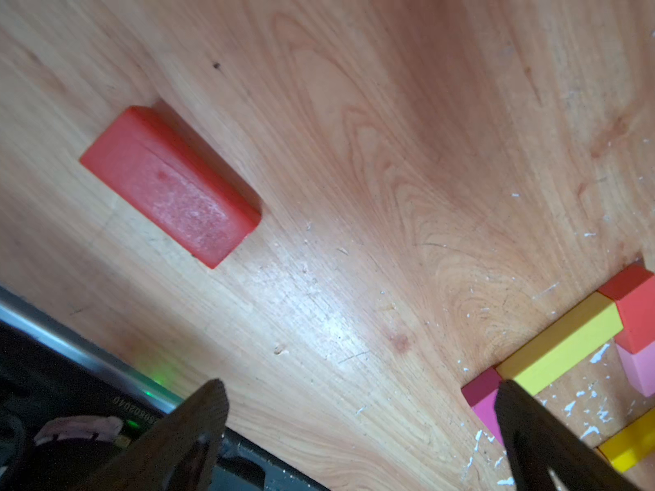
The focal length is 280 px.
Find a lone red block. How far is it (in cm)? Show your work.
Location: (170, 187)
Opposite edges: (145, 216), (201, 157)
Apparent size = sqrt((201 - 145)^2 + (216 - 157)^2) = 81 px
Actual size: about 3.2 cm
Distance from the camera = focal length * actual size / apparent size = 280 * 3.2 / 81 = 11.1 cm
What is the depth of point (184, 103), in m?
0.113
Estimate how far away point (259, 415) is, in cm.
17.4
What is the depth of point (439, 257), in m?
0.160
